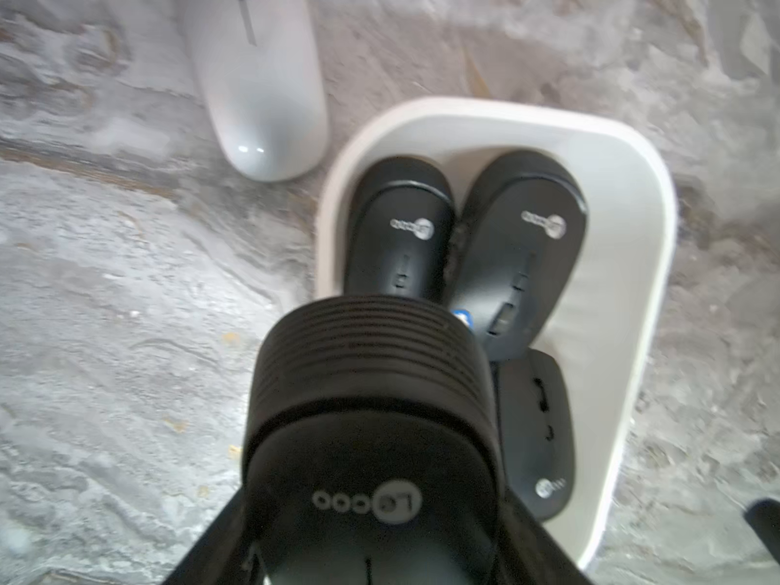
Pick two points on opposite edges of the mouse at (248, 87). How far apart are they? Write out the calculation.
Actual size ≈ 5.4 cm
Opposite edges: (201, 95), (321, 75)
Apparent size = √((321 - 201)² + (95 - 75)²) = 122 px
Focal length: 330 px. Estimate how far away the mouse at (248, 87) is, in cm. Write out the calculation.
Depth = focal length · actual size / apparent size = 330 · 5.4 / 122 = 14.6 cm
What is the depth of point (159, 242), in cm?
17.4
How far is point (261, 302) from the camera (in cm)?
18.9
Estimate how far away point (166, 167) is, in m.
0.167
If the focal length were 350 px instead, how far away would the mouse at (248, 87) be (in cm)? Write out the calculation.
Depth = focal length · actual size / apparent size = 350 · 5.4 / 122 = 15.5 cm
